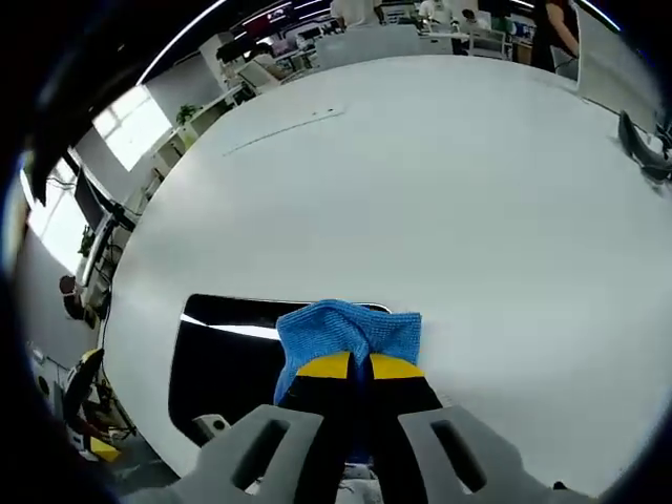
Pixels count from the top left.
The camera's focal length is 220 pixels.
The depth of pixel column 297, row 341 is 12cm.
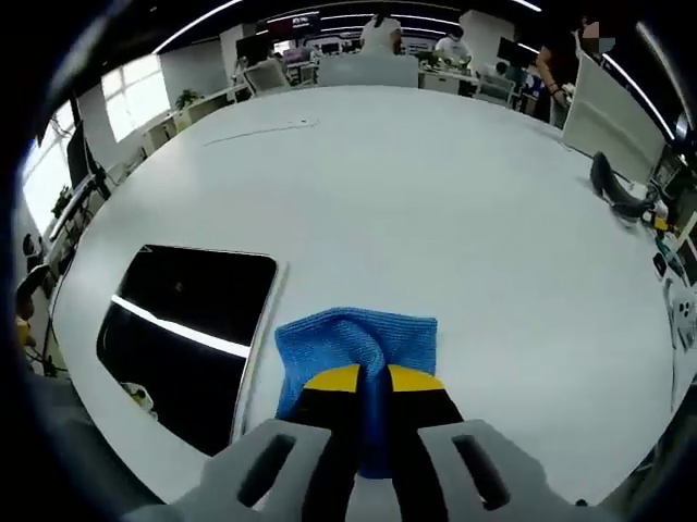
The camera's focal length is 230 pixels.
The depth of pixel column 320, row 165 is 27cm.
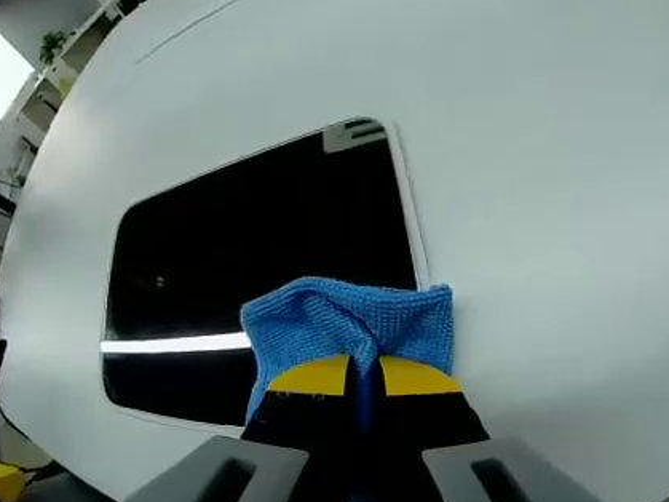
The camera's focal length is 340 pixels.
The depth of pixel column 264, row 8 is 31cm.
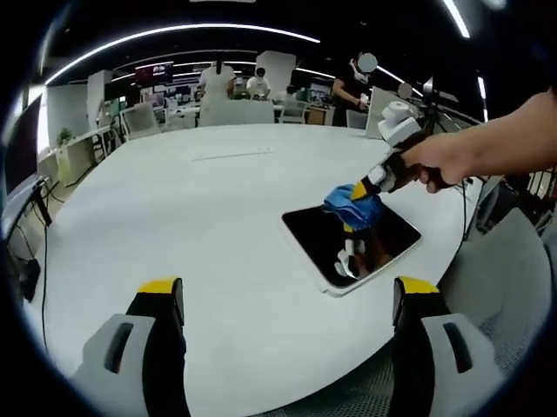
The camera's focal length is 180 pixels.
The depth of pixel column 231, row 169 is 49cm.
